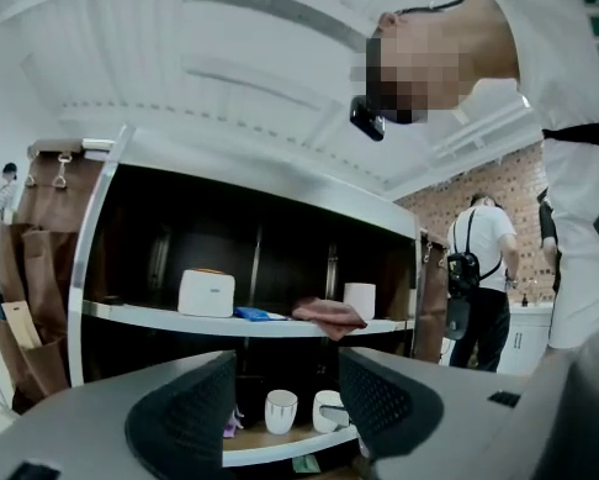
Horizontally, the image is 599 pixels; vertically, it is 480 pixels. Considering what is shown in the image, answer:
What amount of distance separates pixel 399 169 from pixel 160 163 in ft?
11.831

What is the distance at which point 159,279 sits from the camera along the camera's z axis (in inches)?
22.55

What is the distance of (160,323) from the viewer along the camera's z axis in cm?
23.9

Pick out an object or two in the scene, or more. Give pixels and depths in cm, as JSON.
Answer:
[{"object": "white cup", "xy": [285, 407], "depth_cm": 32.8}]

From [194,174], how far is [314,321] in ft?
1.176

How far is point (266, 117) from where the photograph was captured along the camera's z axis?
2262 millimetres

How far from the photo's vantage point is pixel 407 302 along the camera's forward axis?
49.1 centimetres

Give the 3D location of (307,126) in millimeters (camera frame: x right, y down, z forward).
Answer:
(120, -1572, 2390)

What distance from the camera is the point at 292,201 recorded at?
0.364m

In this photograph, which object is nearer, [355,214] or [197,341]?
[355,214]

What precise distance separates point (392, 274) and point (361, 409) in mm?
567

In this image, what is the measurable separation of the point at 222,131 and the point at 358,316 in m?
2.825

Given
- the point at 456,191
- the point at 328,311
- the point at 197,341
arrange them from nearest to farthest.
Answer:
1. the point at 328,311
2. the point at 197,341
3. the point at 456,191

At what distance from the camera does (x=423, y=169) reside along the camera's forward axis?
109.38 inches

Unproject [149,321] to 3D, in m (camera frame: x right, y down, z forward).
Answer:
(-0.244, 0.128, 0.232)

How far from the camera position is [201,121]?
7.124ft

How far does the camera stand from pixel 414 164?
2.788m

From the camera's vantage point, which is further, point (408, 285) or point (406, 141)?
point (406, 141)
